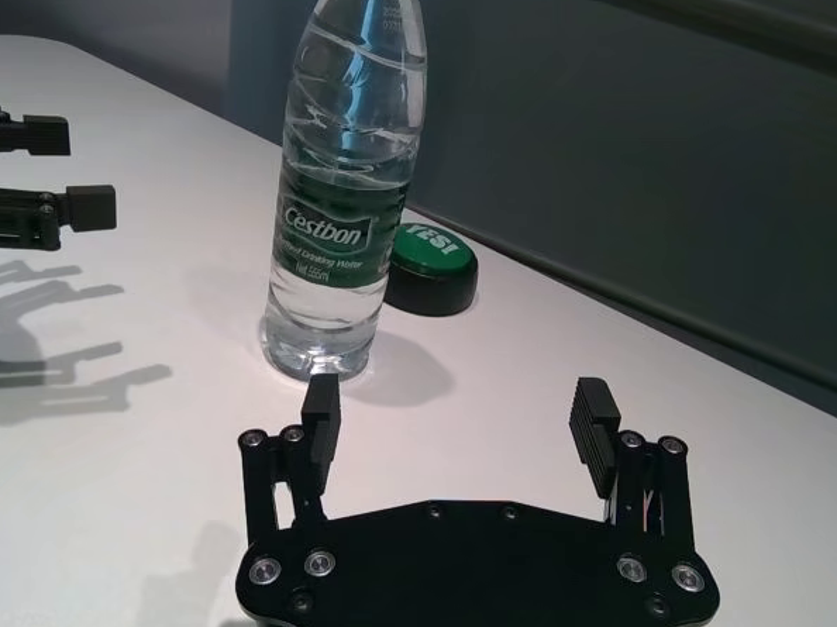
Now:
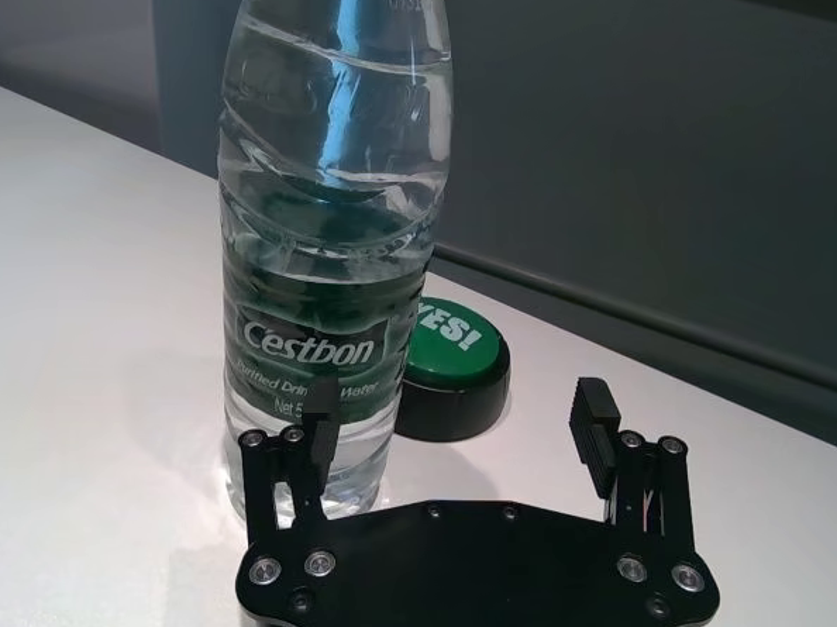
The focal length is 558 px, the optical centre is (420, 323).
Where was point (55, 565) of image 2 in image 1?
[179, 339]
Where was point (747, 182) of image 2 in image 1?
[701, 180]
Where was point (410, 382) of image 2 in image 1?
[406, 269]
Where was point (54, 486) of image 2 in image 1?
[174, 303]
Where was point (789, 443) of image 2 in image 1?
[681, 353]
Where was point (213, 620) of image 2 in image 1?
[272, 377]
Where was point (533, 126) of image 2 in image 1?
[529, 123]
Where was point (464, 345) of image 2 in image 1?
[445, 251]
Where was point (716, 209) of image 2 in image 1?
[675, 201]
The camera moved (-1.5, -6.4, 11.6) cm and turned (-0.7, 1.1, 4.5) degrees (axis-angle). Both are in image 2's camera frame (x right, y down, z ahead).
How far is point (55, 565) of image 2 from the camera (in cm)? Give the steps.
In image 1: (179, 339)
Lens distortion: small
With the camera's turn undone = (179, 339) rotated by (0.7, -1.1, -4.5) degrees = (168, 352)
Parallax in y = 352 − 565 = -213 px
Pixels from centre = 352 − 323 = 29 px
Depth = (focal length × move down − pixels from centre × move ahead) ÷ parallax = (558 × (-6.4) − 29 × 11.6) ÷ (-213) = (-3571.2 − 336.4) ÷ (-213) = -3907.6 ÷ (-213) = 18.3 cm
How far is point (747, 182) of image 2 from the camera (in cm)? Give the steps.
In image 1: (701, 180)
Lens distortion: small
With the camera's turn undone = (701, 180) rotated by (0.7, -1.1, -4.5) degrees = (676, 153)
Parallax in x = 676 − 747 = -71 px
Pixels from centre = 676 − 420 = 256 px
Depth = (focal length × move right − pixels from centre × move ahead) ÷ parallax = (558 × (-1.5) − 256 × 11.6) ÷ (-71) = (-837 − 2969.6) ÷ (-71) = -3806.6 ÷ (-71) = 53.6 cm
